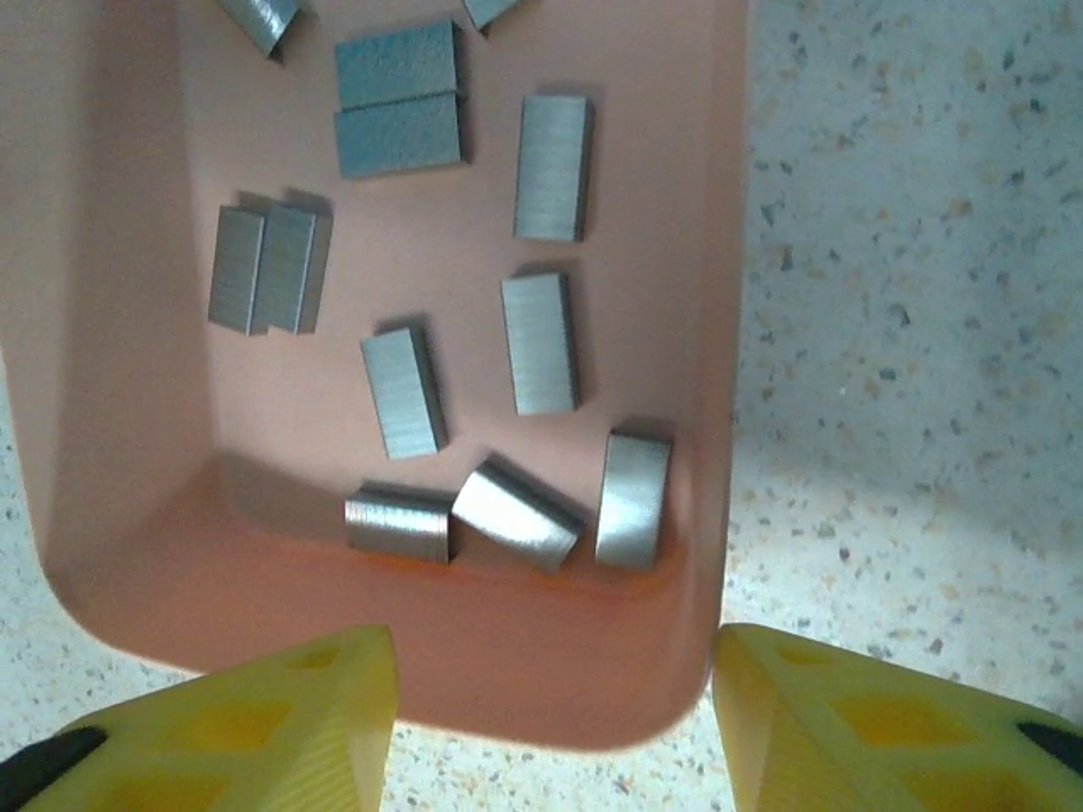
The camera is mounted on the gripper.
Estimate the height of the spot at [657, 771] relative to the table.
0.000 metres
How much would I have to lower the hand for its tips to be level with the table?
0.049 metres
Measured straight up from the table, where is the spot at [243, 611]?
0.025 metres
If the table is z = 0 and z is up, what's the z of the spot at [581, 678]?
0.026 metres
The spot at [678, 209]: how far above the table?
0.000 metres
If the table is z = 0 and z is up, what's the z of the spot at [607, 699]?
0.031 metres
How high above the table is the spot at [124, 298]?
0.020 metres
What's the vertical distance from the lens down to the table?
0.130 metres
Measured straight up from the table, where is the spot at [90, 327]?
0.028 metres
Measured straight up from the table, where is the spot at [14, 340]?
0.042 metres
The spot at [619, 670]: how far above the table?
0.023 metres
